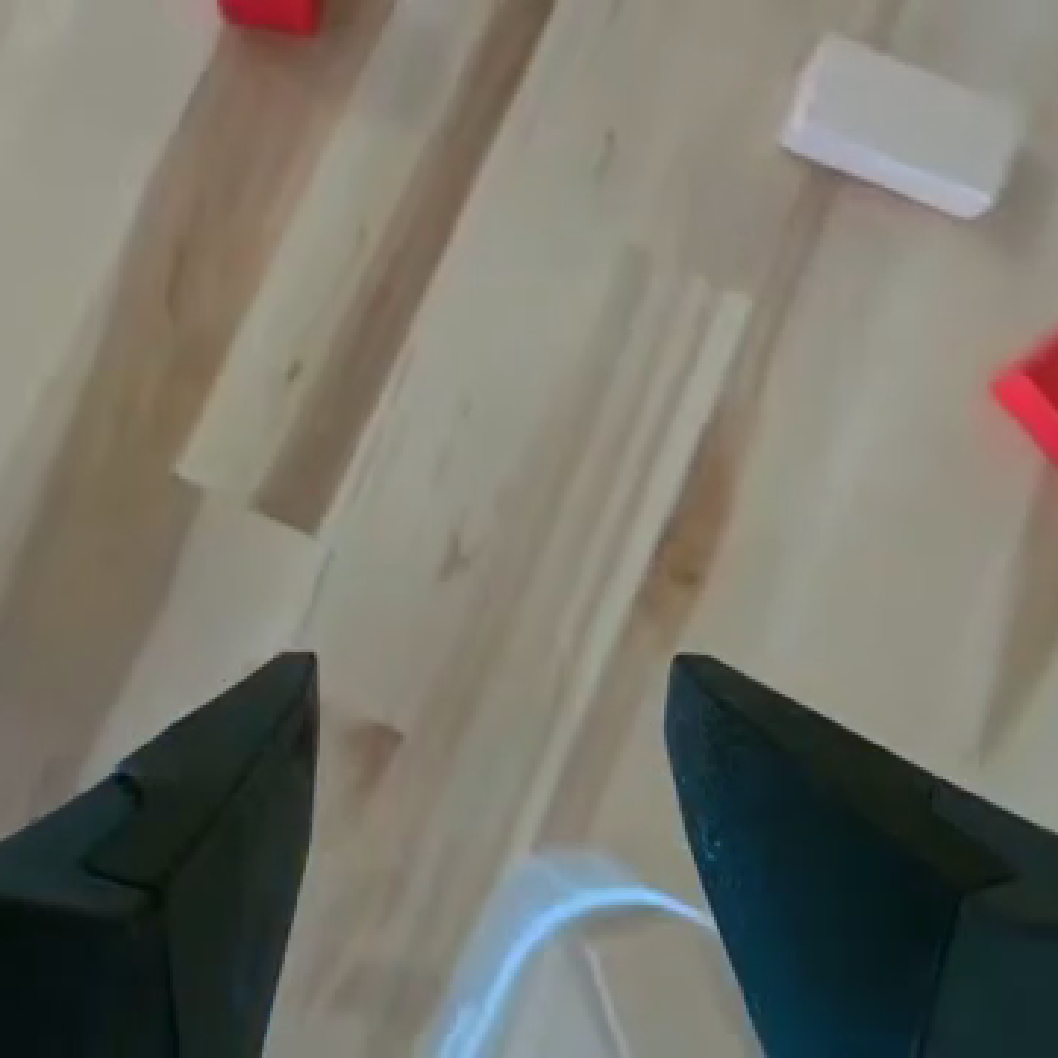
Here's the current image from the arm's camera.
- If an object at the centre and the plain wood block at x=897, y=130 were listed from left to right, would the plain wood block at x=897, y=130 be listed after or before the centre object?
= after
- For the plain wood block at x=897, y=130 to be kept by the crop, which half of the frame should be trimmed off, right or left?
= left
